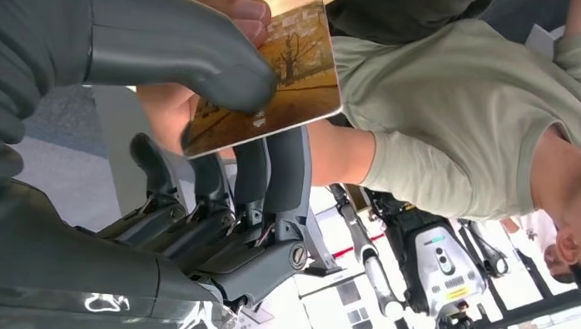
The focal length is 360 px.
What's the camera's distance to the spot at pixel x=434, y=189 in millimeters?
634 millimeters.
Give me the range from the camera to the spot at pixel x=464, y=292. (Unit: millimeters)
1691 millimeters.
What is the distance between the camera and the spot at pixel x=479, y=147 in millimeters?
665 millimeters.
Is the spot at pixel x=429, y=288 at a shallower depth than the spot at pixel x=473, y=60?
No.
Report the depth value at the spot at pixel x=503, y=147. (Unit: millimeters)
663 millimeters.
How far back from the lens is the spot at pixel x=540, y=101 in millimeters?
667 millimeters.
